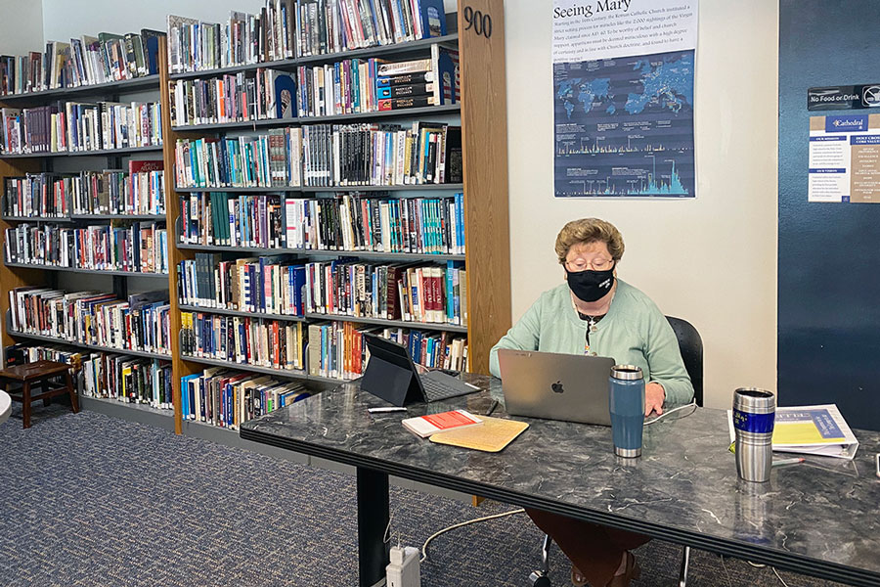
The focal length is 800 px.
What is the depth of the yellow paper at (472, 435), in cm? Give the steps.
Opposite edges: (428, 439), (528, 424)
Physical size: about 25.7 cm
Size in the image = sqrt((528 - 428)^2 + (439 - 424)^2) = 101 px
Depth = focal length * physical size / size in the image = 800 * 25.7 / 101 = 203.6 cm
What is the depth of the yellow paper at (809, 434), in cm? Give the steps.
Opposite edges: (773, 433), (843, 433)
Physical size: about 16.9 cm
Size in the image = 843 - 773 = 70 px
Depth = focal length * physical size / size in the image = 800 * 16.9 / 70 = 193.1 cm
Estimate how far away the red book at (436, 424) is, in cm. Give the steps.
Opposite edges: (407, 429), (478, 417)
Physical size: about 19.4 cm
Size in the image = sqrt((478 - 407)^2 + (429 - 417)^2) = 72 px
Depth = focal length * physical size / size in the image = 800 * 19.4 / 72 = 215.6 cm
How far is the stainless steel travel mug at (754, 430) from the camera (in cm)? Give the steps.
Opposite edges: (753, 388), (753, 482)
Physical size: about 20.0 cm
Size in the image = 482 - 388 = 94 px
Depth = focal length * physical size / size in the image = 800 * 20.0 / 94 = 170.2 cm
